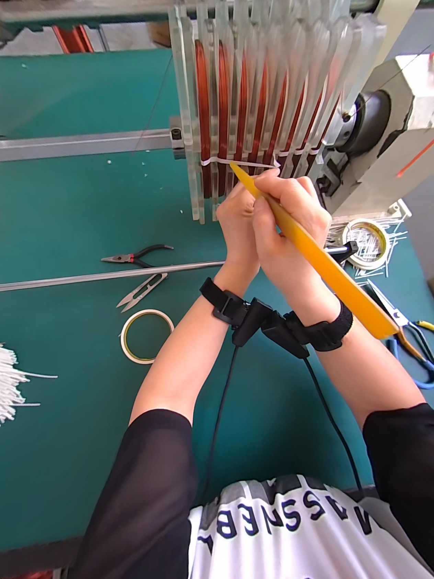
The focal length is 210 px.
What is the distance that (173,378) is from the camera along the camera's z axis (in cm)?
24.2

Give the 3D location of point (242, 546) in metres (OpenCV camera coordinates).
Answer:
(0.022, 0.224, 0.182)

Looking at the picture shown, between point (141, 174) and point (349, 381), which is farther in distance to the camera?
point (141, 174)

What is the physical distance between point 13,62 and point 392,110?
0.836 m

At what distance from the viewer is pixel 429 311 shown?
0.389m

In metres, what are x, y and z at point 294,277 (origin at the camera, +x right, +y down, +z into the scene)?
(0.072, -0.011, 0.194)

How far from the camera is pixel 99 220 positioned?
43.3cm

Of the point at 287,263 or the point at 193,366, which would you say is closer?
the point at 287,263

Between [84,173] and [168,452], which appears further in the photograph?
[84,173]

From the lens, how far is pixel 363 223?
40.0 centimetres

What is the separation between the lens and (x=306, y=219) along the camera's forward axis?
0.550 feet

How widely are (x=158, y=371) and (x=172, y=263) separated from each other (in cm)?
19.9

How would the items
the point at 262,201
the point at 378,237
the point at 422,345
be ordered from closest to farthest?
the point at 262,201, the point at 422,345, the point at 378,237

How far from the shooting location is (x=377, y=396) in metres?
0.240

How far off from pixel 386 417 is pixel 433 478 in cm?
5.1

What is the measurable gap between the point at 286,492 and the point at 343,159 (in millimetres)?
478

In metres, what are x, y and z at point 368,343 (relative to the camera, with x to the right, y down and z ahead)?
(0.167, 0.060, 0.231)

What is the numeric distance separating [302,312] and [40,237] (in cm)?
50.7

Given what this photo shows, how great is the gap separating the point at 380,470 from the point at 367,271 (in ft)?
1.003

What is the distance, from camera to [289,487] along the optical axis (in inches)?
9.61

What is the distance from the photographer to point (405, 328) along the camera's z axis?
0.371 m

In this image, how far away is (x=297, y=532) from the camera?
8.14 inches

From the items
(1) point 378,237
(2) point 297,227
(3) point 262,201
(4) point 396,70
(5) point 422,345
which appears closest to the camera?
(2) point 297,227
